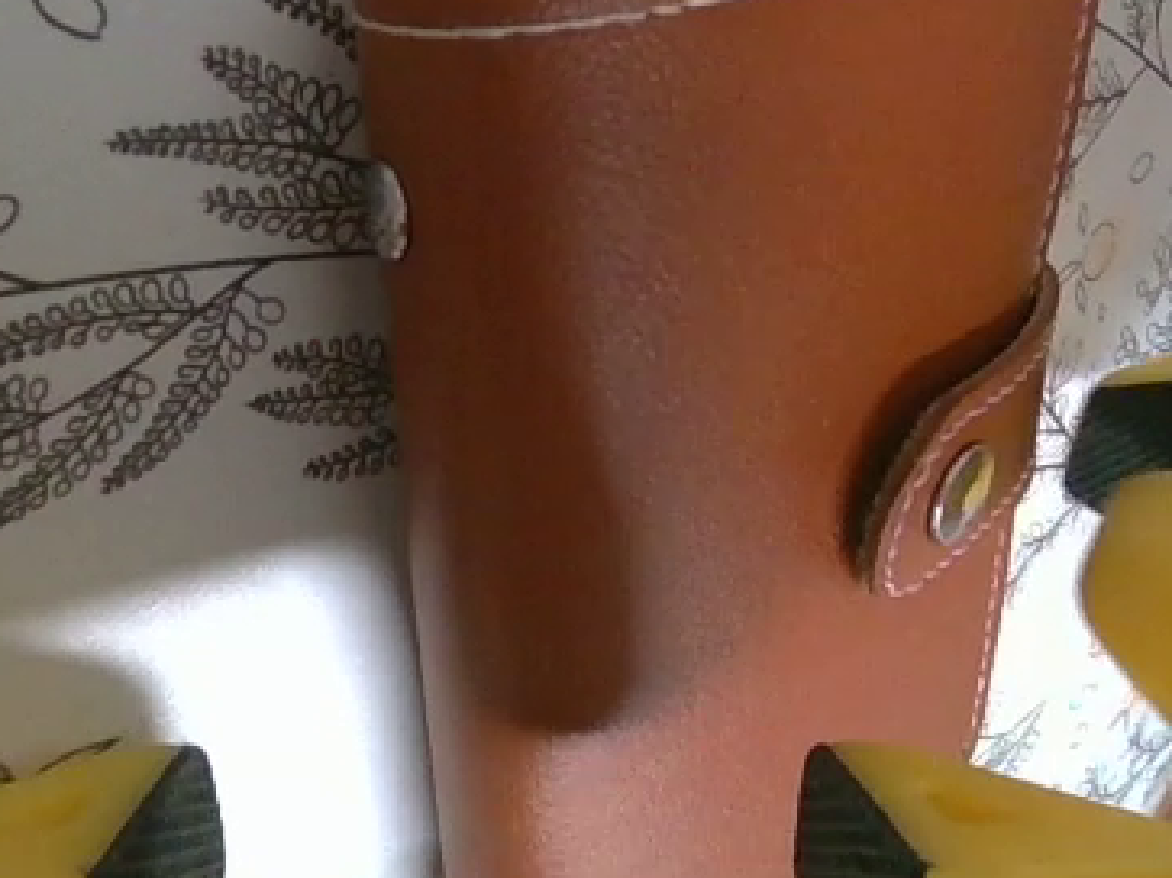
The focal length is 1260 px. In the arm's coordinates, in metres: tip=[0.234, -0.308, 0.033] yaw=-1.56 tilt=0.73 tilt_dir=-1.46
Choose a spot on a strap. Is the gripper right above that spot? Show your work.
Strap: pixel (983, 421)
Where the gripper would land: (453, 757)
Error right in the image ≈ 0.051 m
Error up in the image ≈ 0.016 m
Image right, in the arm's axes = (cos(yaw), sin(yaw)) = (cos(-1.56), sin(-1.56)) = (0.011, -1.000)
Image up, in the arm's axes = (-sin(yaw), cos(yaw)) = (1.000, 0.011)
Move = error right × image right + error up × image up = 0.051 × (0.011, -1.000) + 0.016 × (1.000, 0.011) = (0.017, -0.051) m
Target = tip + move = (0.234, -0.308) + (0.017, -0.051) = (0.251, -0.359) m
Length of the move = √(0.017² + (-0.051)²) = 0.054 m
Lined up (within 0.02 m)? 0.054 ≥ 0.02, so no
